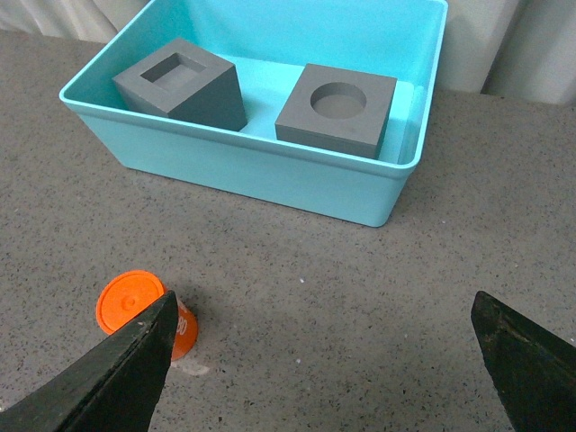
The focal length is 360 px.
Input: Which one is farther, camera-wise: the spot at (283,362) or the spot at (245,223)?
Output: The spot at (245,223) is the farther one.
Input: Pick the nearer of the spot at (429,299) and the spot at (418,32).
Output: It's the spot at (429,299).
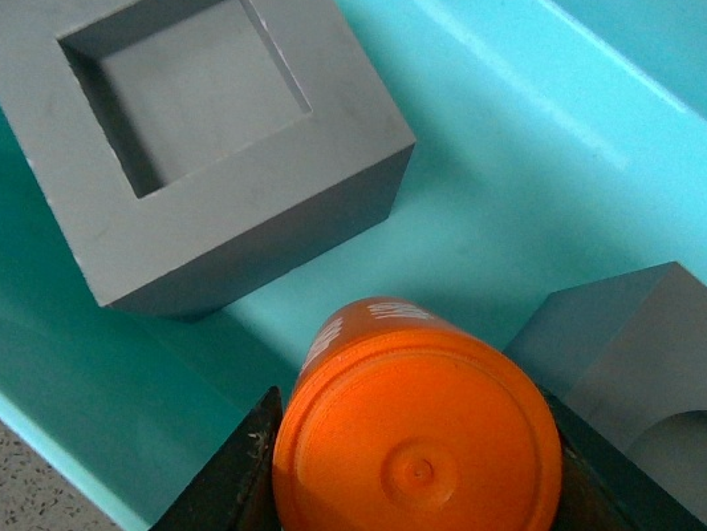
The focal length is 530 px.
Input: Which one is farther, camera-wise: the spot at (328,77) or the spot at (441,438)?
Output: The spot at (328,77) is the farther one.
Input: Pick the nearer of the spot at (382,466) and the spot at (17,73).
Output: It's the spot at (382,466).
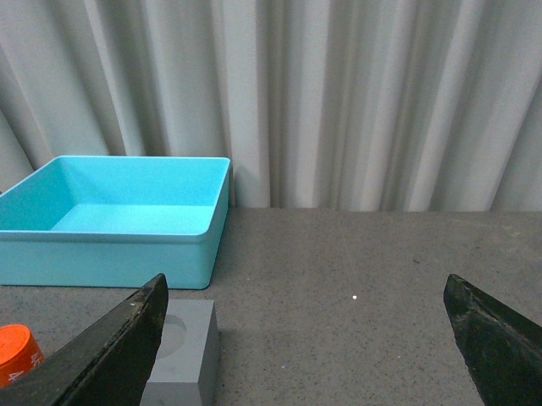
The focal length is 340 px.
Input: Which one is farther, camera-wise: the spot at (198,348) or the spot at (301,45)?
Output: The spot at (301,45) is the farther one.
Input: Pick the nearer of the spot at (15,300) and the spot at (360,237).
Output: It's the spot at (15,300).
